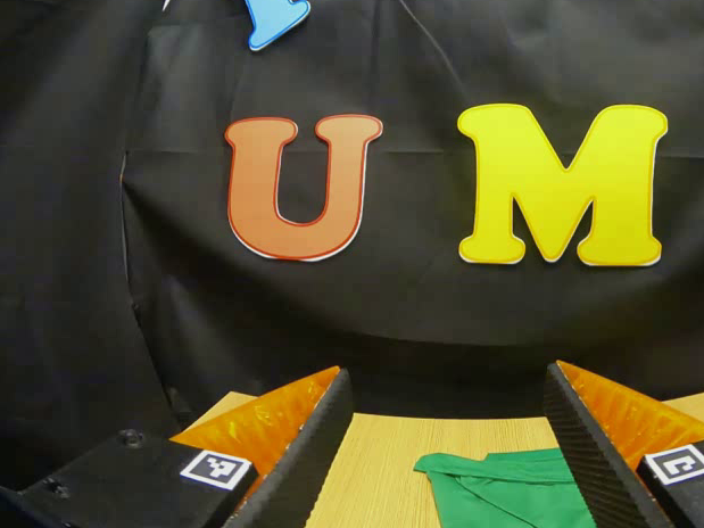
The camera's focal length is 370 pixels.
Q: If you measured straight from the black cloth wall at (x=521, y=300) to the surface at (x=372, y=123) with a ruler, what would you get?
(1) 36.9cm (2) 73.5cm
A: (1)
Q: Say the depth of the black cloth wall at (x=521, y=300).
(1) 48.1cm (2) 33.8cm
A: (1)
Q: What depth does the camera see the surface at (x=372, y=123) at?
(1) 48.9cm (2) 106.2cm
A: (1)
